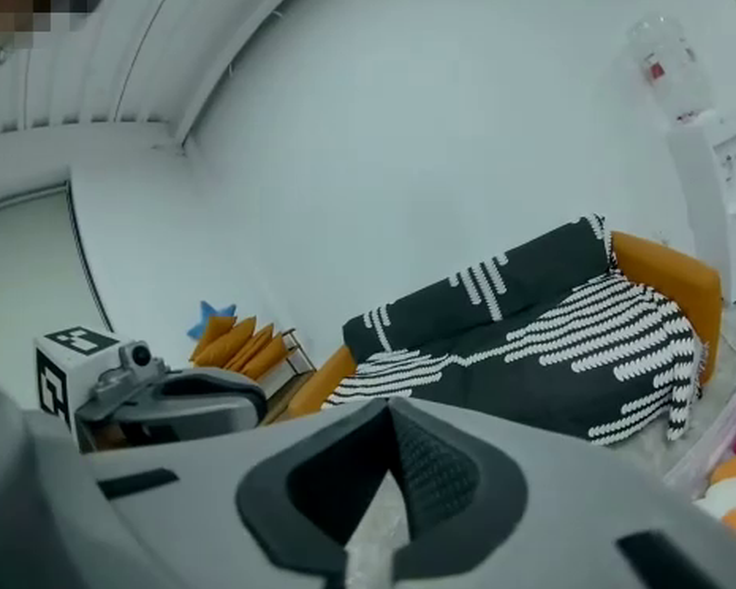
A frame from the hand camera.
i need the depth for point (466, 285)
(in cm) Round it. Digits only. 113
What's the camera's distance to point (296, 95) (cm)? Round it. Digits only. 119
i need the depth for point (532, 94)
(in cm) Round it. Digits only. 71
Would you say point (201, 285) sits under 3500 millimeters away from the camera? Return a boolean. True
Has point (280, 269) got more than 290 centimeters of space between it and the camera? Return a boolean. False
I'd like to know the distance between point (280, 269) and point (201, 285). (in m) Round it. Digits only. 0.59
